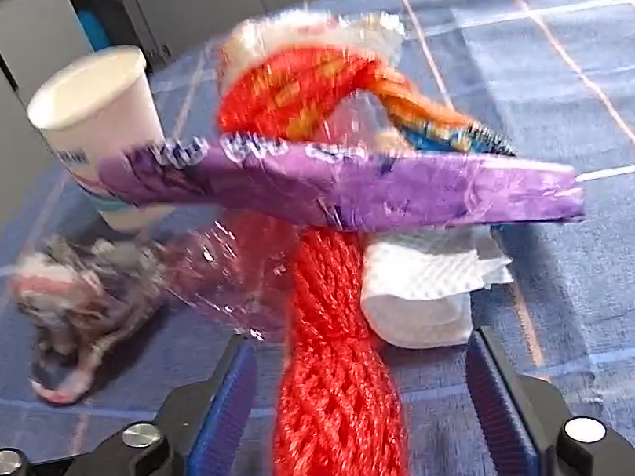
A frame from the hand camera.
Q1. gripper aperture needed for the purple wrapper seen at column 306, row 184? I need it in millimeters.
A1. About 28 millimeters

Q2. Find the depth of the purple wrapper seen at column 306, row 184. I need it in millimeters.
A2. About 170 millimeters

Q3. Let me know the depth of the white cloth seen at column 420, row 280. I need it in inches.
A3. About 6 inches

